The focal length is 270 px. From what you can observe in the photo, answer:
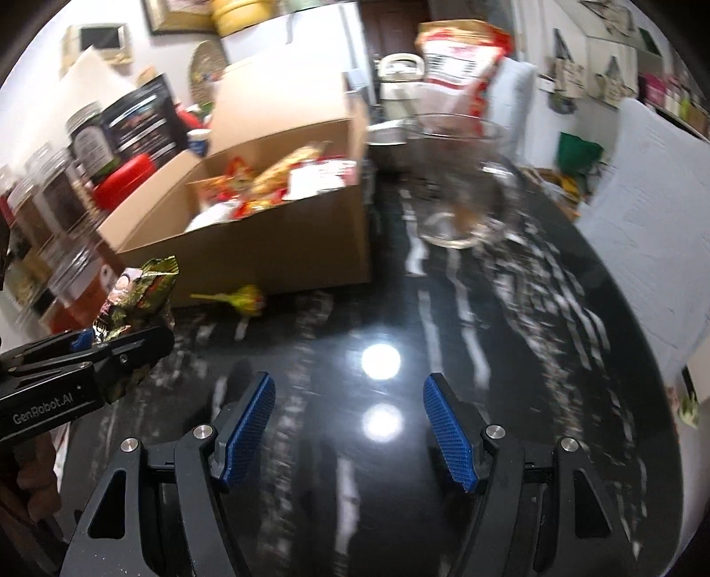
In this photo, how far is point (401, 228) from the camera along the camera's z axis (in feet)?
0.883

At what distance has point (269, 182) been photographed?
28.5 cm

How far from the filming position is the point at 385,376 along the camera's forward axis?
0.559 ft

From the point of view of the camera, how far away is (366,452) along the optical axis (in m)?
0.140

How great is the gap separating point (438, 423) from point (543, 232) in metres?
0.253

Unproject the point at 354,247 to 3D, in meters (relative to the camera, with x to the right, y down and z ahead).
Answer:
(0.003, -0.041, 0.200)

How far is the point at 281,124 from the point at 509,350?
39.3 centimetres

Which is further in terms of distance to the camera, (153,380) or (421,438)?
(153,380)

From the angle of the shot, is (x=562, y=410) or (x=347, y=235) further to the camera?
(x=347, y=235)

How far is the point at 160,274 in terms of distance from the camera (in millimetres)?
127

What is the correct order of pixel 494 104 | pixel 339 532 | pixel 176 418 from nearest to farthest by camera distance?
pixel 339 532
pixel 176 418
pixel 494 104

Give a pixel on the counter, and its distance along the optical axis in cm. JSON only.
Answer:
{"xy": [444, 355], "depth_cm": 17.2}

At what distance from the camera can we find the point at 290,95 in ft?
1.064

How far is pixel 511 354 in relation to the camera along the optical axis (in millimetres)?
161

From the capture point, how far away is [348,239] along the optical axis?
194 millimetres

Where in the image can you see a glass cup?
[462, 187]

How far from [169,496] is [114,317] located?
132mm

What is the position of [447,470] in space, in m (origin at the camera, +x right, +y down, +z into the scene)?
(0.054, 0.093, 0.124)

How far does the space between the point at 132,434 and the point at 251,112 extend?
0.448 m
